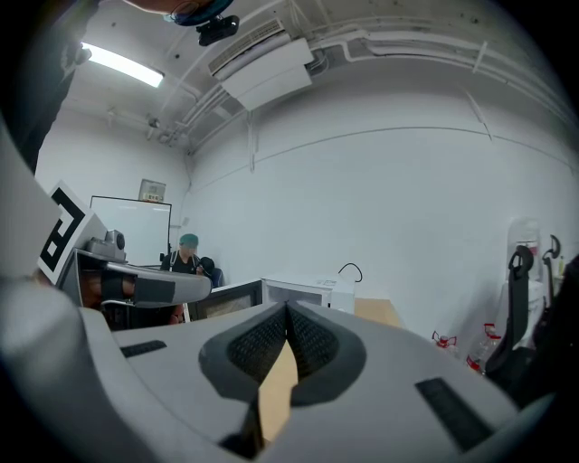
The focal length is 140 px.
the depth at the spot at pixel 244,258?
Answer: Approx. 1.40 metres.
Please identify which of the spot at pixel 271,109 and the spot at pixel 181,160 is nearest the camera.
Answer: The spot at pixel 271,109.
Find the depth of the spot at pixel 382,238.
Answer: Approx. 0.85 metres.
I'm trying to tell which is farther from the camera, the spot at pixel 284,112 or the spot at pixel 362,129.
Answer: The spot at pixel 284,112.
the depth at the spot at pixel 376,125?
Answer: Approx. 0.87 metres.
